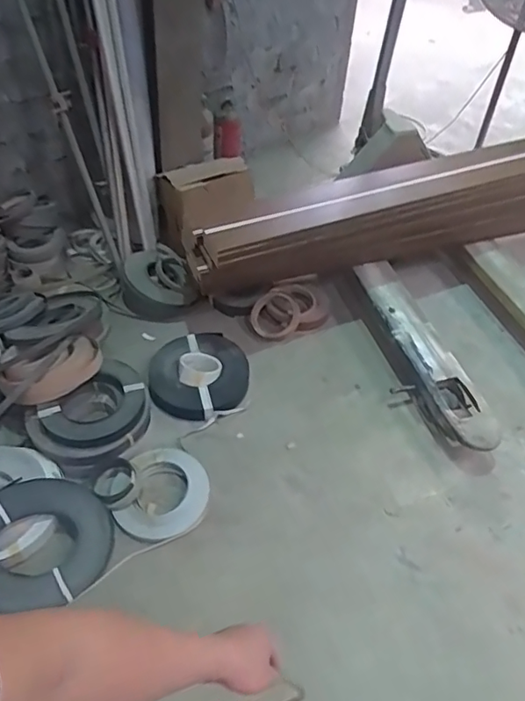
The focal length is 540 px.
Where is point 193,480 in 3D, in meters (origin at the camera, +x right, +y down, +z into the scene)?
(-0.211, 0.396, 1.635)

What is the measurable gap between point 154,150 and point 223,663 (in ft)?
7.43

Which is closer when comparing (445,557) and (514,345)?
(445,557)

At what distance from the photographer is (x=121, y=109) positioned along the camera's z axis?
2.00 metres

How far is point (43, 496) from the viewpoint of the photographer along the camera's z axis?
151.1cm

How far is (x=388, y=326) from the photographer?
200.1 centimetres

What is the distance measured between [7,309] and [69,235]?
710 millimetres

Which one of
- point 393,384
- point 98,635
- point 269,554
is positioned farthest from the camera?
point 393,384

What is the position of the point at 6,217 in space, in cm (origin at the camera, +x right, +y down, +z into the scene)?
(-113.9, -59.2, 238.1)

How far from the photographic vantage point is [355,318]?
215.2cm

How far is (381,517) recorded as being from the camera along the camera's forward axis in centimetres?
159.6

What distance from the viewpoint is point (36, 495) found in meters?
1.51

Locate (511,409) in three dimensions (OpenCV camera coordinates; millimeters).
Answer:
(862, 205, 1853)

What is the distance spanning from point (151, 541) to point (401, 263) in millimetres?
1546

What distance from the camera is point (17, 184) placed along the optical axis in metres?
2.50

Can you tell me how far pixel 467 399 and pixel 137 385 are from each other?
1130 millimetres

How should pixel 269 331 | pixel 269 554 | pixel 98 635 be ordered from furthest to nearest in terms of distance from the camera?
pixel 269 331
pixel 269 554
pixel 98 635

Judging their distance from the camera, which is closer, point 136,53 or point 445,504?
point 445,504

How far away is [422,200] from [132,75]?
3.891 ft

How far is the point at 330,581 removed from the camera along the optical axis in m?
1.49

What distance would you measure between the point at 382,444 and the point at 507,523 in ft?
1.40

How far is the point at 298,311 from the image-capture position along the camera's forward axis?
215.5cm

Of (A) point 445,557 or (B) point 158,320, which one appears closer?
(A) point 445,557
